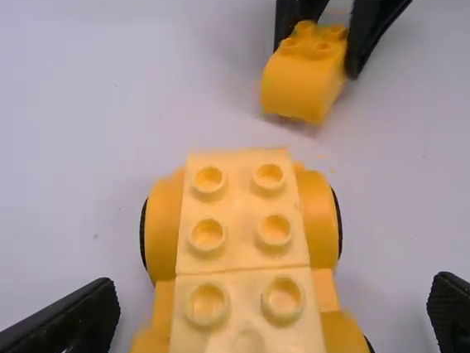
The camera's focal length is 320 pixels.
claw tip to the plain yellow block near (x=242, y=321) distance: 2.8 centimetres
